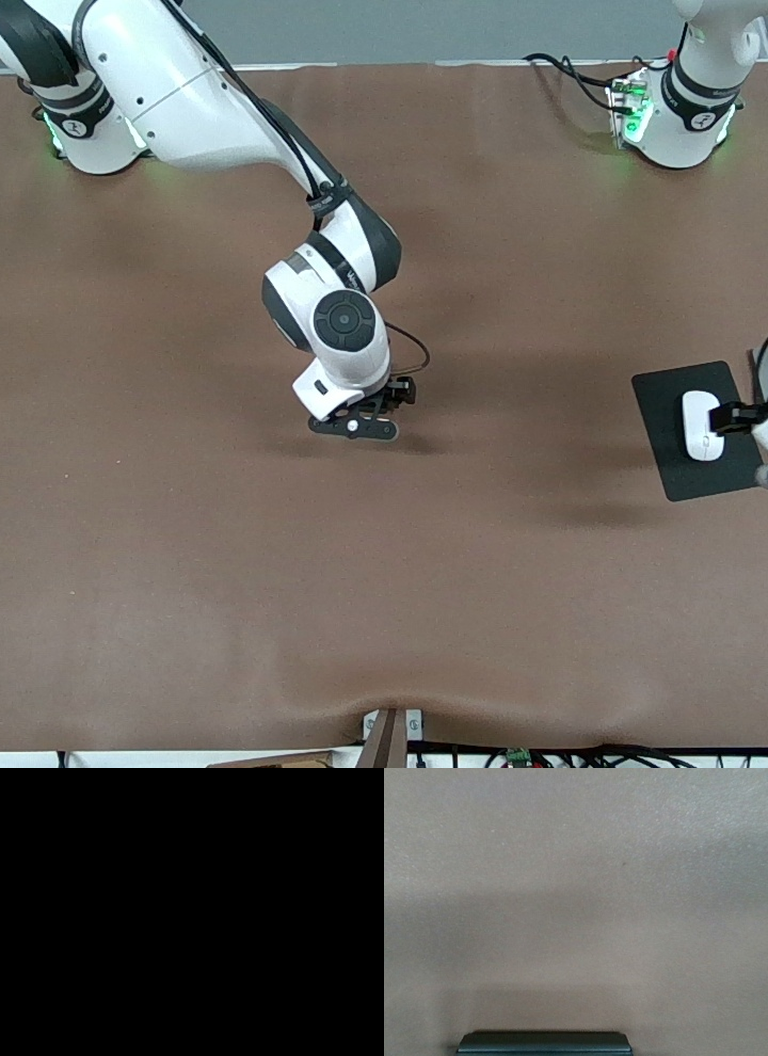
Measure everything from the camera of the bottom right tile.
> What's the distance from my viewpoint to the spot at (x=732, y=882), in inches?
roughly 5.6 inches
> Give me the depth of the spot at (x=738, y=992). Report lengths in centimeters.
roughly 14.7 centimeters
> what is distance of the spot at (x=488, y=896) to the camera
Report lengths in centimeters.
roughly 13.8 centimeters
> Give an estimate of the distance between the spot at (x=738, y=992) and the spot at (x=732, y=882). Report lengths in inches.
roughly 1.8 inches
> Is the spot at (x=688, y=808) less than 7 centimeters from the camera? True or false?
false
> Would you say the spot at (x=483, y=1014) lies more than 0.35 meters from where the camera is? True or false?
false
